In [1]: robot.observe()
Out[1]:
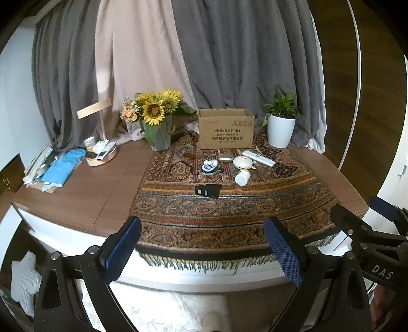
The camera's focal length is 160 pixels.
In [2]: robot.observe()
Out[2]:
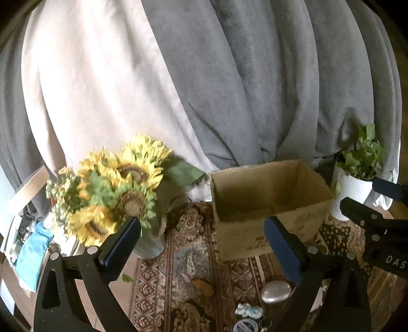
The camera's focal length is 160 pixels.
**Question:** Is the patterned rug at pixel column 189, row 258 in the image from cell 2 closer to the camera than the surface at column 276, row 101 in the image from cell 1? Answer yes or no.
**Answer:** yes

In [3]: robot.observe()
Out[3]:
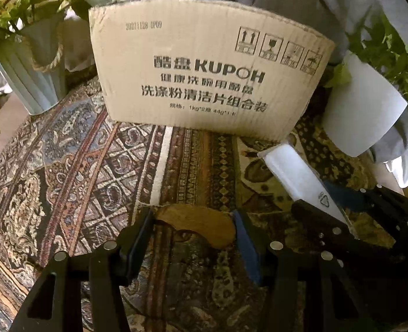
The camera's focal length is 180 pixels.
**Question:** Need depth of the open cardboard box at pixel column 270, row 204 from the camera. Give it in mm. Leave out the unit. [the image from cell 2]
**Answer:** 406

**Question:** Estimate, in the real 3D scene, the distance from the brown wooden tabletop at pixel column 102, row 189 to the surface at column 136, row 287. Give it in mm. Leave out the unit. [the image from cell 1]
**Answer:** 711

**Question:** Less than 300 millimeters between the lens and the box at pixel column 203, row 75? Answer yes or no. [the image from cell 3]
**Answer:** yes

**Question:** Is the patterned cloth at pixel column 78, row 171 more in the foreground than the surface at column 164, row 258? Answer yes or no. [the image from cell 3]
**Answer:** no

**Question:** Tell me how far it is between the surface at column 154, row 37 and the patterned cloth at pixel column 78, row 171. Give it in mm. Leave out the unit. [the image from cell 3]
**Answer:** 156

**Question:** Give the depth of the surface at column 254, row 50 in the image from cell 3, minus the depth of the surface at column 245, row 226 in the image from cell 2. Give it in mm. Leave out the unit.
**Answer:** -102

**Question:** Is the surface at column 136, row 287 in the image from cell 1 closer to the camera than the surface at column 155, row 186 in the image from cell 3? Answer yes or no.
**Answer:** no

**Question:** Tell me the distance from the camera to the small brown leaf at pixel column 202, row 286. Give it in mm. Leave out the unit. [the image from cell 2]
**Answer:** 260

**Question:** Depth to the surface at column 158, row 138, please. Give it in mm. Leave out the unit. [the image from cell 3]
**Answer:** 201

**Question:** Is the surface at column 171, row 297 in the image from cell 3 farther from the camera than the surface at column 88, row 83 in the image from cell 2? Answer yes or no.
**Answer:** no

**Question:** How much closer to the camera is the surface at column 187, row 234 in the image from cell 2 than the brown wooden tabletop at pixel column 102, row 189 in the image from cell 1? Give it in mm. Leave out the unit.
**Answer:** 99

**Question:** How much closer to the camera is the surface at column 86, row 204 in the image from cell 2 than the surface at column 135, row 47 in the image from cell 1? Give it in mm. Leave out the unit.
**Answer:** 348

